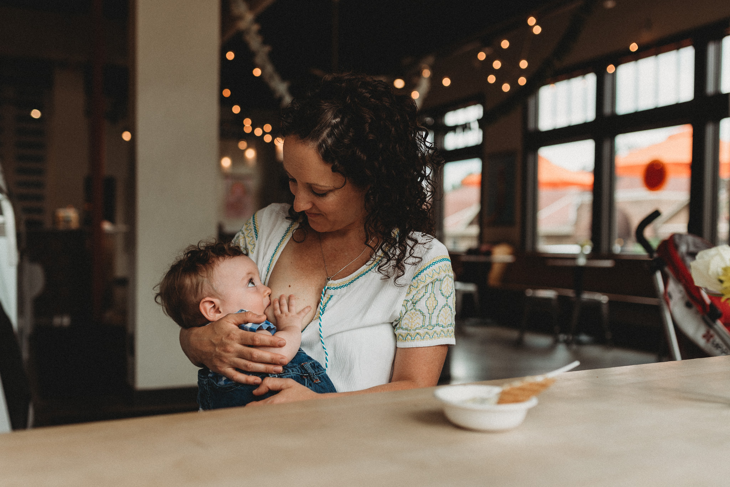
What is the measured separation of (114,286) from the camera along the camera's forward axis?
12.4 m

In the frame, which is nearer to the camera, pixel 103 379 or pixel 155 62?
pixel 155 62

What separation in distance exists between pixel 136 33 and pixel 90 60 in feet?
22.7

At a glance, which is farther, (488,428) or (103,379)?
(103,379)

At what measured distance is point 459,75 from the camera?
10516mm

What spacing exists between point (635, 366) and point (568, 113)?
311 inches

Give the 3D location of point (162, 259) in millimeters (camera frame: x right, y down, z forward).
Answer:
(-1421, 112, 4137)

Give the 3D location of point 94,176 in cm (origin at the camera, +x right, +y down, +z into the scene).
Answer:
(-336, -83, 734)

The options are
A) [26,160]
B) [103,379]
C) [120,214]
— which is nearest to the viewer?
[103,379]

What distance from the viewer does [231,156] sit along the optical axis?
1530 cm

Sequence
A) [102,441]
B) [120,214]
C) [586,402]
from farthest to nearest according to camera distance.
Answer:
[120,214]
[586,402]
[102,441]

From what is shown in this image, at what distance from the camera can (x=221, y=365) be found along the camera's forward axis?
4.42 feet

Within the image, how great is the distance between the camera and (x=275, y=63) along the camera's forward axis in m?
11.3

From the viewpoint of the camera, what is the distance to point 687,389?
117 cm

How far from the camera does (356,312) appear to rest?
1481 millimetres

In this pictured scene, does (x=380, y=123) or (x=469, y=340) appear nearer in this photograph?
(x=380, y=123)

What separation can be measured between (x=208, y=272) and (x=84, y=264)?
707cm

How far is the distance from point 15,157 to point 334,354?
11.3 m

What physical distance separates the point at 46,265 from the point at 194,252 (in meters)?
6.88

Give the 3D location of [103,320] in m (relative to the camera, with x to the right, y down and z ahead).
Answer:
(-3.47, 1.02, 7.82)

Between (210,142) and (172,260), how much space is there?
0.88m

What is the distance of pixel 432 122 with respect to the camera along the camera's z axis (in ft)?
24.1

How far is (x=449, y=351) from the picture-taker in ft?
17.4
